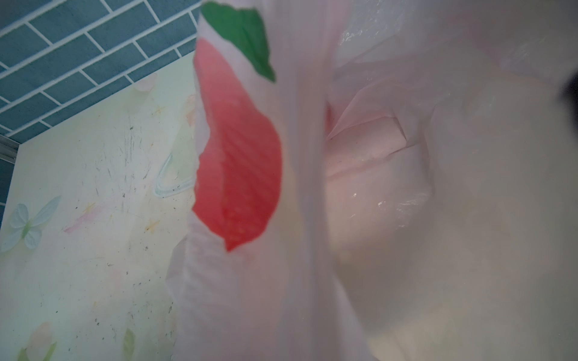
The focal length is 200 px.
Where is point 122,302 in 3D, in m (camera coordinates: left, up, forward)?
(0.201, -0.127, 0.252)

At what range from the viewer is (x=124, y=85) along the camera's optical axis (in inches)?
17.57

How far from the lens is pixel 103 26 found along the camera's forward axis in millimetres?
364

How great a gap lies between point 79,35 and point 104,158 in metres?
0.211

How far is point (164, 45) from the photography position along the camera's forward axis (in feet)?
1.390

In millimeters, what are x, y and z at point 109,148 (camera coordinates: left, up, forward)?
(312, 77, 364)

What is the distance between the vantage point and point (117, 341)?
0.775ft

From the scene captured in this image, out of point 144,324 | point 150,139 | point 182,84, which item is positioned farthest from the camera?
point 182,84

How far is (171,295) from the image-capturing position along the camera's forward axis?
23.9cm

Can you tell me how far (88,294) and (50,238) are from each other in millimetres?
131

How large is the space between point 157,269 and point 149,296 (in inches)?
1.14

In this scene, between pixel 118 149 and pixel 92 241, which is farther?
pixel 118 149

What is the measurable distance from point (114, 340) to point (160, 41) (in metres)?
0.491

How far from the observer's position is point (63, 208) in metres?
0.332

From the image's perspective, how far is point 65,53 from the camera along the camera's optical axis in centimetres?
36.8

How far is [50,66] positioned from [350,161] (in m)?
0.556

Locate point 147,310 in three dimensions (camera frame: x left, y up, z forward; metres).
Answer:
(0.163, -0.131, 0.243)

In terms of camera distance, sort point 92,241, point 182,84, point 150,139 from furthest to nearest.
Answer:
point 182,84 > point 150,139 > point 92,241

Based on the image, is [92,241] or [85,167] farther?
[85,167]

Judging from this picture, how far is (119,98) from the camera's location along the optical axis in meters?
0.411

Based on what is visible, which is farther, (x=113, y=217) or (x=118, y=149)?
(x=118, y=149)

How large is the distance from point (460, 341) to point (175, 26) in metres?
0.612

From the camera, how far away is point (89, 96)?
434mm
